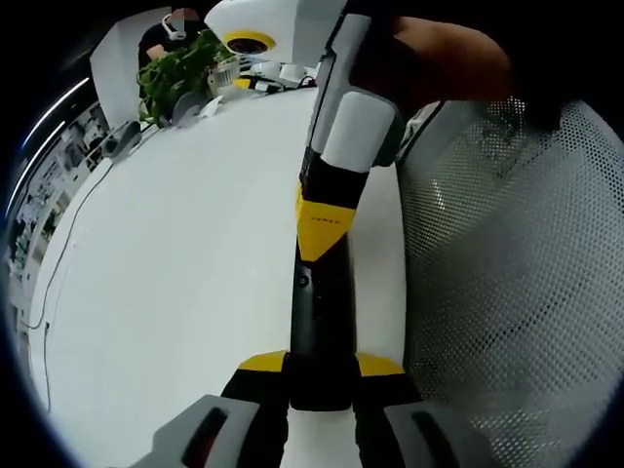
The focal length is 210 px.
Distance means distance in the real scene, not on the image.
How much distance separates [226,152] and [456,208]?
298 mm

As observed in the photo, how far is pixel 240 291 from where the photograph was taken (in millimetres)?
146

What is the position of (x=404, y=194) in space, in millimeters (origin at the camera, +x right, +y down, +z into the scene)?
(89, -59, 207)

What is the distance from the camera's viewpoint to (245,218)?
7.27 inches

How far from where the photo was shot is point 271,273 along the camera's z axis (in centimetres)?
15.4

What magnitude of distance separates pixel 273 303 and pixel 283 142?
224 millimetres

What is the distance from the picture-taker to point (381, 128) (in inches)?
2.41

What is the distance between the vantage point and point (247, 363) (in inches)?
3.38

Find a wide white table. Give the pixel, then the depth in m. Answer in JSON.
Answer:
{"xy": [185, 253], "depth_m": 0.165}

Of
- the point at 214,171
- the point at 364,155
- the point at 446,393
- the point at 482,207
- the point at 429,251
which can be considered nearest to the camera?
the point at 364,155

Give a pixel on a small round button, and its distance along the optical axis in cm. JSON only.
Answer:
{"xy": [303, 282], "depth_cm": 12.3}

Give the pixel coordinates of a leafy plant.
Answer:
[175, 68]

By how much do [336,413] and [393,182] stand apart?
0.22 metres

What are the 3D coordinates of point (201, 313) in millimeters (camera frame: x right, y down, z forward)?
(-95, 51, 136)

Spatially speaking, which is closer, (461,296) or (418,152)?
(461,296)

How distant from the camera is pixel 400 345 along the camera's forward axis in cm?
12.3

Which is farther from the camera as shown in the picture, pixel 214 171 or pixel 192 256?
pixel 214 171

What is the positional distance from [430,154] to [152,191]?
376 mm

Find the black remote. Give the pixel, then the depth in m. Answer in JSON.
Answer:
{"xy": [318, 322], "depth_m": 0.112}

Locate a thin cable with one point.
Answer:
[56, 267]

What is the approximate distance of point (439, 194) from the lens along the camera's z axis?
0.16 meters

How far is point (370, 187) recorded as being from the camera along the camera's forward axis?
0.20 metres
